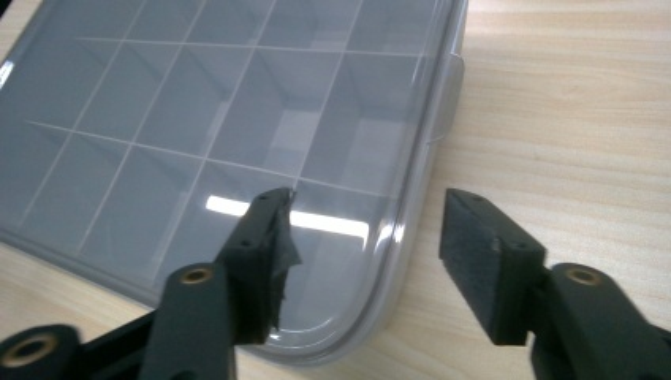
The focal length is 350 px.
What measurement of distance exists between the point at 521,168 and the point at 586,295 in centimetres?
15.7

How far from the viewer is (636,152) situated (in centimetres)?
18.8

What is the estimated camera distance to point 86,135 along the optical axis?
0.241m

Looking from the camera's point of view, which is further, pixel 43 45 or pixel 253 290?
pixel 43 45

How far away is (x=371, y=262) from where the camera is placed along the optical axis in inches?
5.27

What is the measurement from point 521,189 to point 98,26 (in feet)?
1.076

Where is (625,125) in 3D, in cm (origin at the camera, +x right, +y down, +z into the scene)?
(16.5, -3.6, 19.4)

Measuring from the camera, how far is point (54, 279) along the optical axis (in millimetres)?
290

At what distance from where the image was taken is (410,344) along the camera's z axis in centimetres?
19.5

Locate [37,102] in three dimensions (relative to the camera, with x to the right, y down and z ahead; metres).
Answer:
(-0.219, -0.064, 0.251)

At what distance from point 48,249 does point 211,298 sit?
19.9cm

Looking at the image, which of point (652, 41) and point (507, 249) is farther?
point (652, 41)

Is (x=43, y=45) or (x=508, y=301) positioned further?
(x=43, y=45)

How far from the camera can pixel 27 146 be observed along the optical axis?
24.1 cm

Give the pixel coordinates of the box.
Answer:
(198, 103)

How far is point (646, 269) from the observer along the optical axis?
0.172 metres

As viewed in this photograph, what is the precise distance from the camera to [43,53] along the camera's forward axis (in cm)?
25.9

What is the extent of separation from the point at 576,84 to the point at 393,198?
0.512 ft
